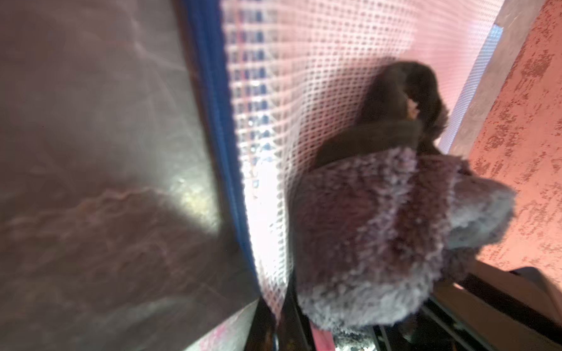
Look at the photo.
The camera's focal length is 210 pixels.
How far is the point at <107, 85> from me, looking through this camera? About 36 millimeters.
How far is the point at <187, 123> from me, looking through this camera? About 47 millimeters.
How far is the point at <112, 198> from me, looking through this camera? About 43 millimeters.
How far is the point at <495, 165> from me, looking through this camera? About 487 millimeters.
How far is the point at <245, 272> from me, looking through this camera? About 82 millimeters.
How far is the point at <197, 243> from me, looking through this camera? About 61 millimeters.
